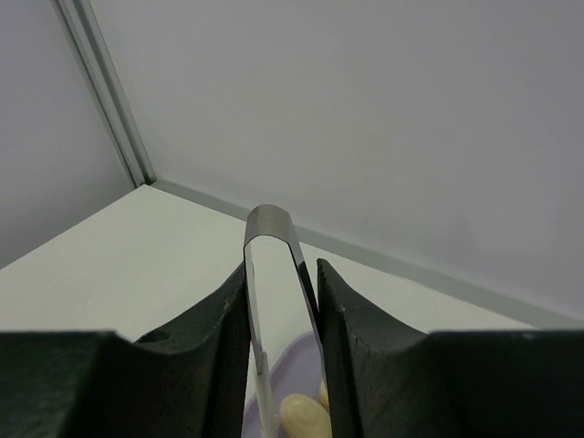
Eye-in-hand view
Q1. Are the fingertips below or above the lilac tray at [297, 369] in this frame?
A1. above

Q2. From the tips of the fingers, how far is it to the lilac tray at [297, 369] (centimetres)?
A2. approx 13.7 centimetres

